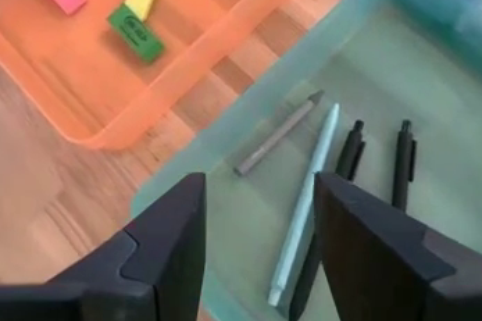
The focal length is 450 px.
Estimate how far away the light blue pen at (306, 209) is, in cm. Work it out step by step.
Physical size ≈ 14.2 cm
Endpoints: (276, 306), (338, 112)
Size in the image = √((338 − 276)² + (306 − 112)²) = 204 px
Distance from the camera = focal length × physical size / size in the image = 450 × 14.2 / 204 = 31.3 cm
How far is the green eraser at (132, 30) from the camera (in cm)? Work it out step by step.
Physical size ≈ 4.9 cm
Endpoints: (114, 12), (157, 55)
Size in the image = √((157 − 114)² + (55 − 12)²) = 61 px
Distance from the camera = focal length × physical size / size in the image = 450 × 4.9 / 61 = 36.1 cm
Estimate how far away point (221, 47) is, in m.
0.328
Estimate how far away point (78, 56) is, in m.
0.364
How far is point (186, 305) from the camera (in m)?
0.079
